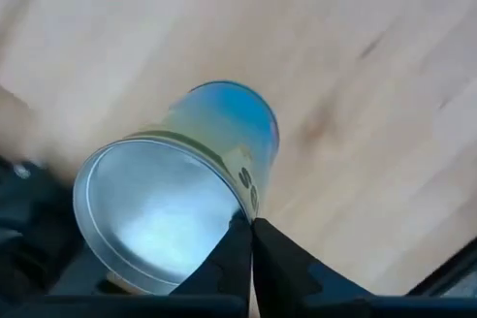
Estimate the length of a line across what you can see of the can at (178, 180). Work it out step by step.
Real size ~ 10.8 cm
Opposite edges: (95, 254), (266, 104)
Size in the image = sqrt((266 - 95)**2 + (254 - 104)**2) = 227 px
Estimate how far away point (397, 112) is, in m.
0.29
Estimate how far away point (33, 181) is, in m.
0.28
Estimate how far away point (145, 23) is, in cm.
26.0
